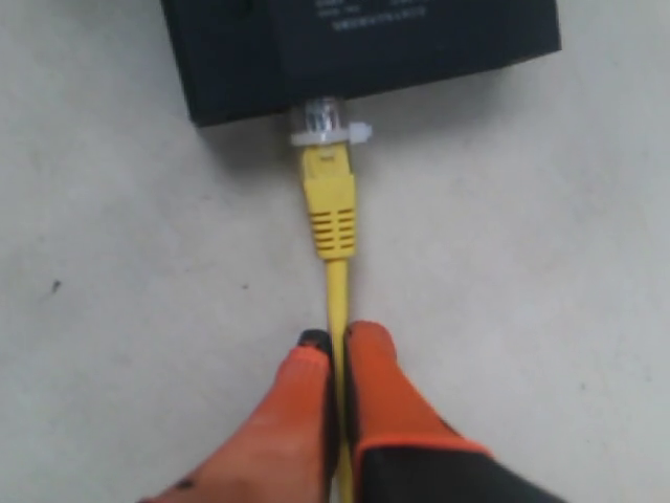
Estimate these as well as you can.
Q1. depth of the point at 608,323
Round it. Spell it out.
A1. Fifteen centimetres.

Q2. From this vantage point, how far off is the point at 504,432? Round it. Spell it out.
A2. Fifteen centimetres.

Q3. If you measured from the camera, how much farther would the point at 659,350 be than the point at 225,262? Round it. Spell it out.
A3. Three centimetres.

